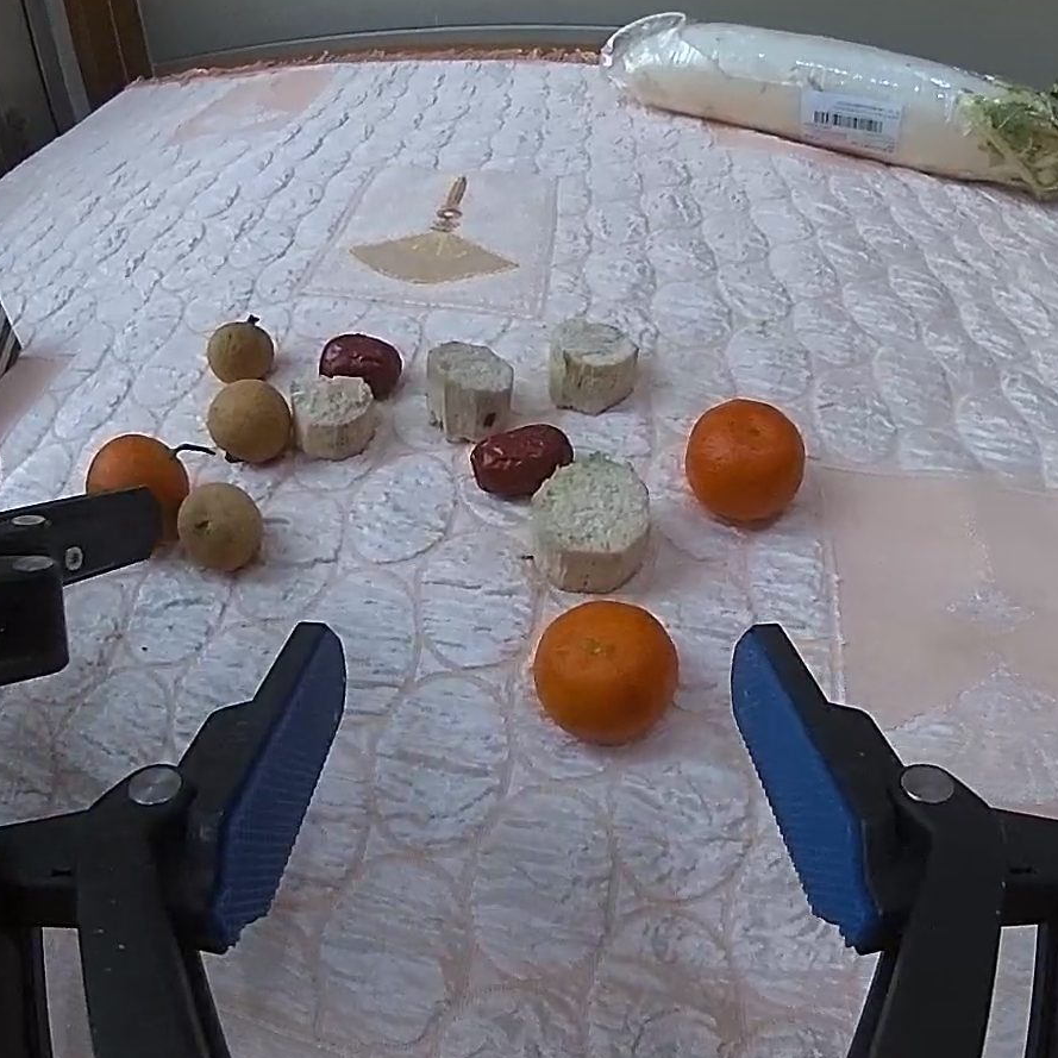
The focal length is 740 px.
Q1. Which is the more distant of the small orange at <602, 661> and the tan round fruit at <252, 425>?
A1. The more distant is the tan round fruit.

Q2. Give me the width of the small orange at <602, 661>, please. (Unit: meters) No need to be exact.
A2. 0.03 meters, roughly.

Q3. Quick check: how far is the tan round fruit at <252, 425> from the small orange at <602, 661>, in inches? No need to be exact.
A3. Just about 5 inches.

